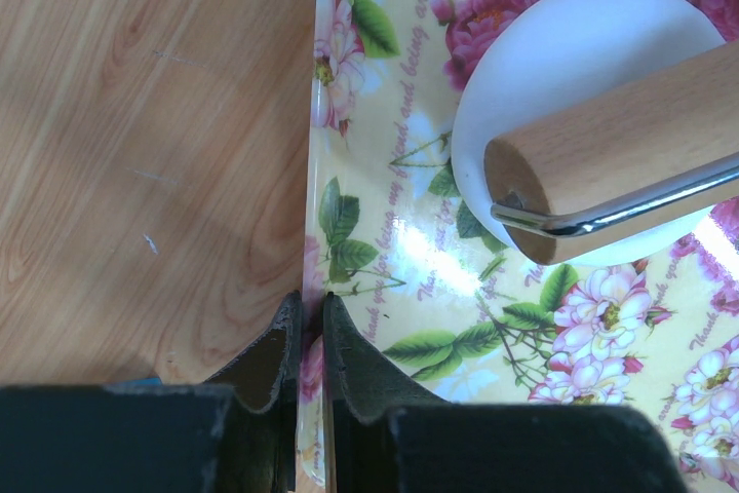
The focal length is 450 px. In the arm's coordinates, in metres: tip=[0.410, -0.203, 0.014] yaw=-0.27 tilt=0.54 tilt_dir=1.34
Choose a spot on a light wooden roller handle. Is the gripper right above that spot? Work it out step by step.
Light wooden roller handle: pixel (656, 133)
Spot straight below the gripper: (313, 299)
Offset right in the image ~ 0.071 m
Offset up in the image ~ 0.061 m
Image right, in the arm's axes = (cos(yaw), sin(yaw)) = (cos(-0.27), sin(-0.27)) = (0.964, -0.267)
Image up, in the arm's axes = (-sin(yaw), cos(yaw)) = (0.267, 0.964)
Move = offset right * image right + offset up * image up = 0.071 * (0.964, -0.267) + 0.061 * (0.267, 0.964) = (0.085, 0.040) m
New position = tip + move = (0.410, -0.203) + (0.085, 0.040) = (0.495, -0.163) m
Length of the move = sqrt(0.085**2 + 0.040**2) = 0.094 m
Lined up (within 0.02 m)? 0.094 >= 0.02, so no
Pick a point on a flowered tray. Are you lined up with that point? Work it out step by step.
Flowered tray: pixel (504, 329)
Spot straight below the gripper: (313, 299)
Offset right in the image ~ 0.067 m
Offset up in the image ~ -0.010 m
Image right, in the arm's axes = (cos(yaw), sin(yaw)) = (cos(-0.27), sin(-0.27)) = (0.964, -0.267)
Image up, in the arm's axes = (-sin(yaw), cos(yaw)) = (0.267, 0.964)
Move = offset right * image right + offset up * image up = 0.067 * (0.964, -0.267) + (-0.010) * (0.267, 0.964) = (0.062, -0.028) m
New position = tip + move = (0.410, -0.203) + (0.062, -0.028) = (0.472, -0.231) m
Length of the move = sqrt(0.062**2 + (-0.028)**2) = 0.068 m
Lined up (within 0.02 m)? 0.068 >= 0.02, so no
